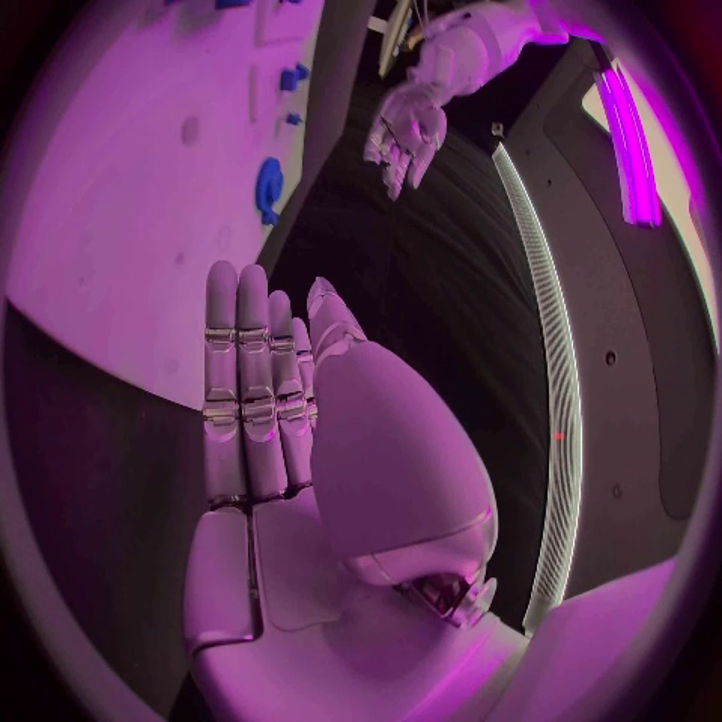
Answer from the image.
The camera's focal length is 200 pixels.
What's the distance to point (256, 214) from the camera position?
23.5 centimetres
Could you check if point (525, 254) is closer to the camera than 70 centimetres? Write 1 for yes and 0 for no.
0
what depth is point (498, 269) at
122.5 centimetres
